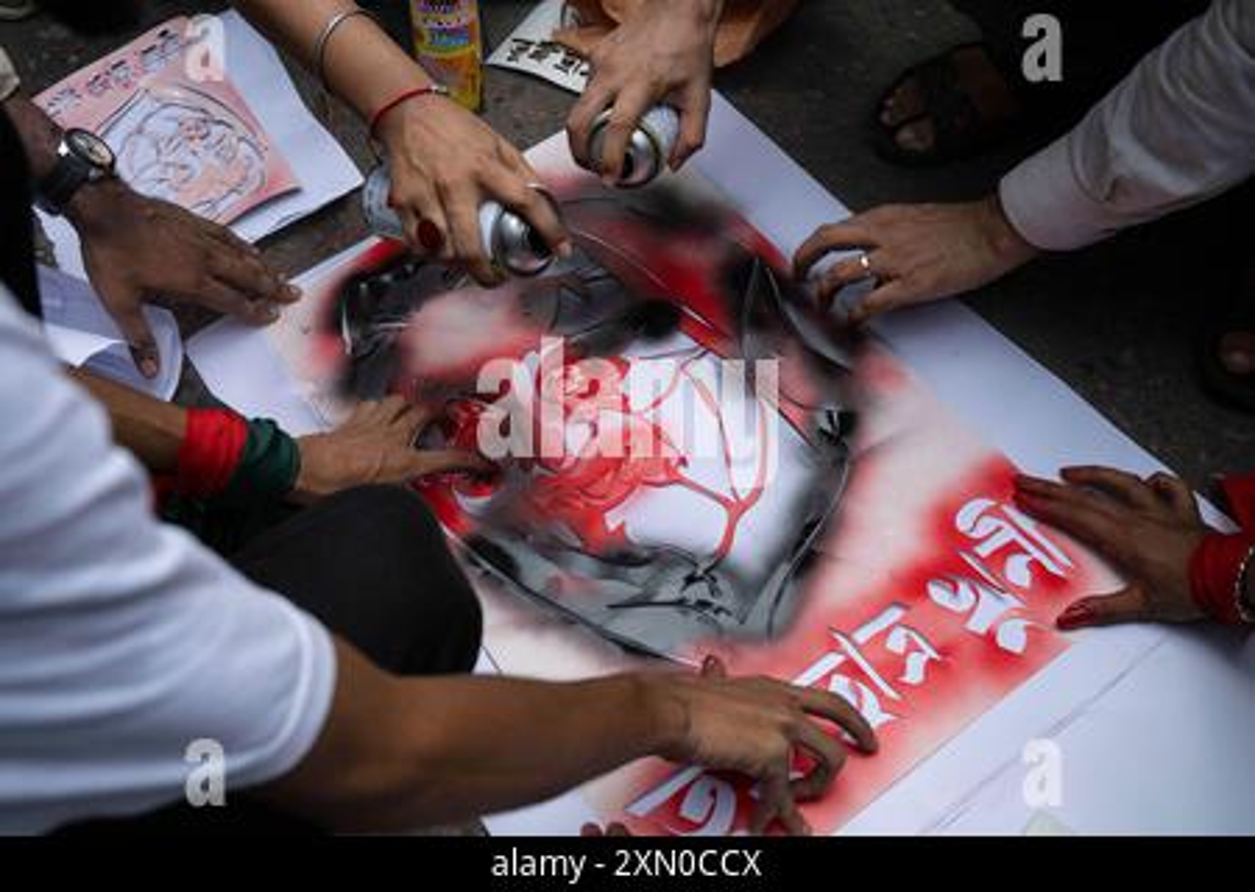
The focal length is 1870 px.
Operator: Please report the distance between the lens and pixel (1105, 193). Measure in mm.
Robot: 1776 mm
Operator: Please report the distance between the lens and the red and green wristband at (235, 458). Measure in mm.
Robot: 1690 mm
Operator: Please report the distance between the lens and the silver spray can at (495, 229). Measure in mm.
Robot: 1629 mm
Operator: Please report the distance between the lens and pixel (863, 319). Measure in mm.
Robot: 1913 mm
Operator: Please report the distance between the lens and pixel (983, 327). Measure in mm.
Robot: 1964 mm
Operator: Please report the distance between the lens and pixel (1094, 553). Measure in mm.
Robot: 1813 mm
